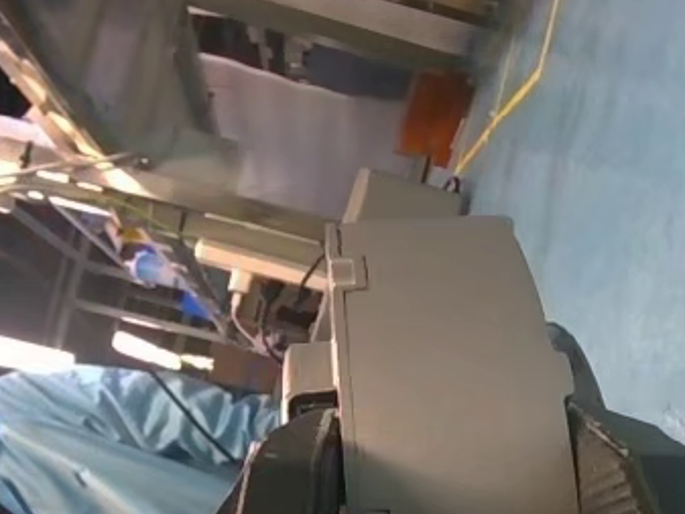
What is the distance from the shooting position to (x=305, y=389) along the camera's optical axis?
0.374 feet

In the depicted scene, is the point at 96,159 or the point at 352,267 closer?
the point at 352,267

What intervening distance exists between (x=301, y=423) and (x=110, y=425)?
106.1cm

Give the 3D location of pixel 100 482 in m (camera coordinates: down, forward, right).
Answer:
(0.293, 1.024, -0.314)

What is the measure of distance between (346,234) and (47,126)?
2.479ft

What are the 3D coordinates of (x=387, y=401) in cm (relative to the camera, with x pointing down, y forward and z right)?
(1.7, 9.2, 0.5)

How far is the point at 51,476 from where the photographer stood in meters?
1.026

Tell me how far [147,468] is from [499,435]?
1.032m

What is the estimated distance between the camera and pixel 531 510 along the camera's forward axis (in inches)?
3.35

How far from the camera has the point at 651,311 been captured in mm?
301

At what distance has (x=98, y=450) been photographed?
3.426 feet

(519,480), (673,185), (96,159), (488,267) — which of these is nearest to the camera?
(519,480)

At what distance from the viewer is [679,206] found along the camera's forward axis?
0.995 ft

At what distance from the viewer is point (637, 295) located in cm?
31.8

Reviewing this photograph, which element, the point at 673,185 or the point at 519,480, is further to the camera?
the point at 673,185

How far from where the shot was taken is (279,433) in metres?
0.087

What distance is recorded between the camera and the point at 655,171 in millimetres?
336

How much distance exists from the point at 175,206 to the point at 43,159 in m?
0.143

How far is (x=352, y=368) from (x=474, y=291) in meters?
0.020

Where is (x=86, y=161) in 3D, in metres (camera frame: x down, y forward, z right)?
(-0.099, 0.867, -0.270)

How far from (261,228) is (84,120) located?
21.9cm

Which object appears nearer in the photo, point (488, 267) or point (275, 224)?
point (488, 267)

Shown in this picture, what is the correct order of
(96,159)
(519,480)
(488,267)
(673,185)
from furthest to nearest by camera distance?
(96,159), (673,185), (488,267), (519,480)
